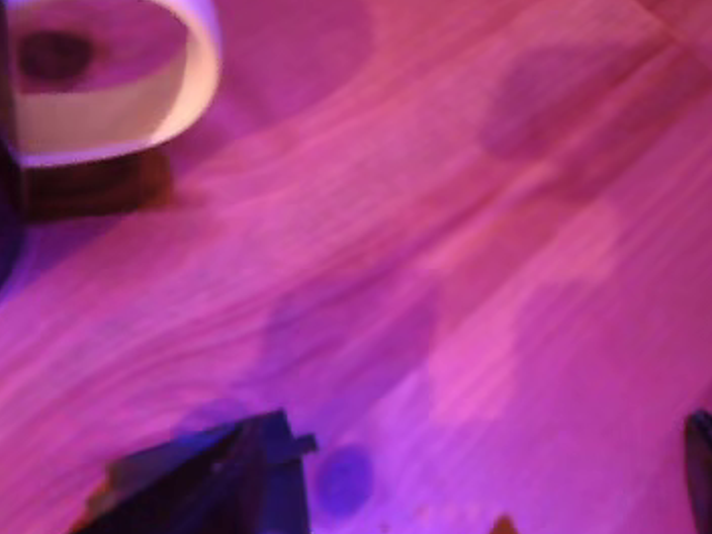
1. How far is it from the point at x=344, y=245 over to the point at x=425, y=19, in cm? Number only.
6.8
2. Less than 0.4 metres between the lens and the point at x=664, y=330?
yes
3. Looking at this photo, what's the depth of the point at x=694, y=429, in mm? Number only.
120
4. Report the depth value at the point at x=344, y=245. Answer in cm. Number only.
19.4
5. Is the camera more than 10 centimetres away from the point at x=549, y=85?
yes
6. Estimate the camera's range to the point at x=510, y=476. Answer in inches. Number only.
7.1
